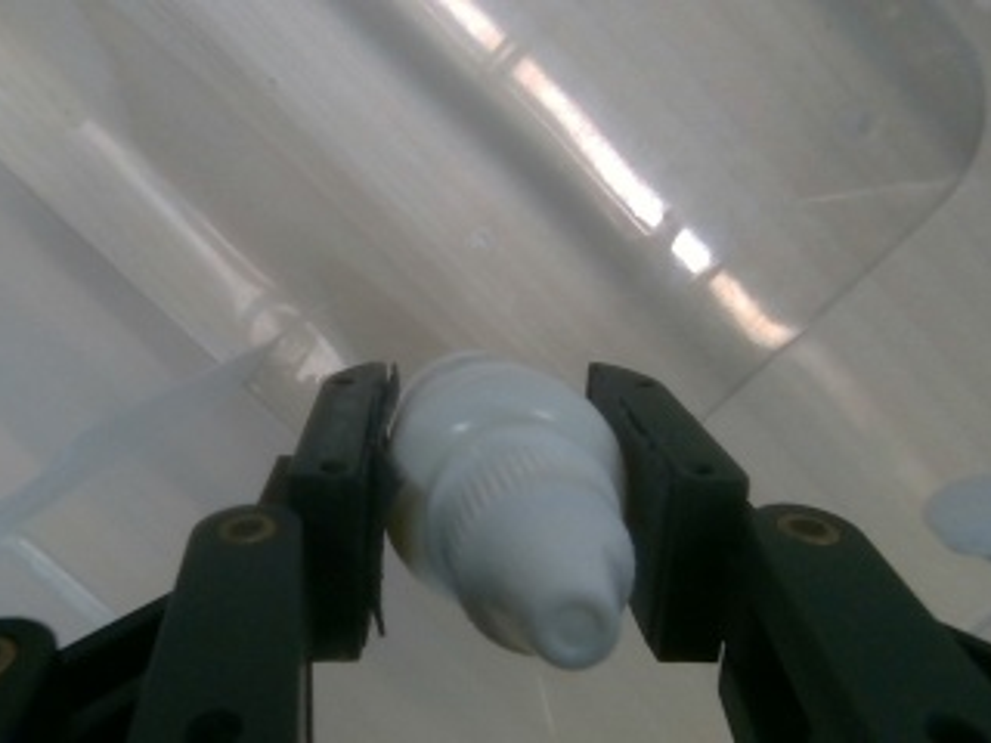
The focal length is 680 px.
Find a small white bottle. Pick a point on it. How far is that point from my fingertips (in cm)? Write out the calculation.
Where the fingertips would meet: at (476, 410), depth ≈ 11.2 cm
Small white bottle: at (512, 496), depth ≈ 7.1 cm
Forward = object depth - fingertip depth = 7.1 - 11.2 = -4.1 cm
Right of the fingertips ≈ 0.1 cm
Down from the fingertips ≈ 0.7 cm
Distance = sqrt(forward^2 + right^2 + down^2) = sqrt((-4.1)^2 + 0.1^2 + 0.7^2) = 4.2 cm
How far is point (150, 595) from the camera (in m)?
0.193
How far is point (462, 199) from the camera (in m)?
0.166
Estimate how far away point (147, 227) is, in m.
0.171
